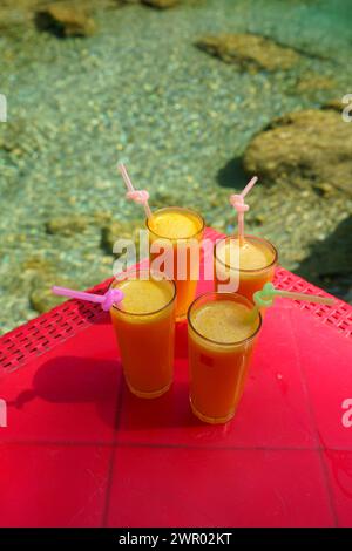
I want to know how far the tall glass of orange juice at (220,353) is from the camera. Answer in a sentence. Answer: It's 80.1 centimeters away.
For this image, determine the depth of the curved straw at (90,297). Tell me briefly. Answer: About 78.7 centimeters.
What depth does the camera see the submerged rock at (249,52) at? Tell me briefly. Answer: 266.3 centimeters, roughly.
Estimate the distance that separates the tall glass of orange juice at (220,353) and point (56,419). Answer in a sentence. Answer: The distance is about 21.2 centimeters.
I need the actual distance from the curved straw at (90,297) to point (117,129), not the on-screen one. Answer in a sentence. Answer: I get 146.3 centimeters.
how far away is the submerged rock at (249,52) from point (110,81)
Answer in a sentence. Answer: The distance is about 54.5 centimeters.
Looking at this photo, what's the depth of point (110,81)? Answer in a sentence. Answer: The depth is 243.2 centimeters.
Find the depth of point (117,129). Answer in a sentence. Answer: I'd estimate 217.9 centimeters.
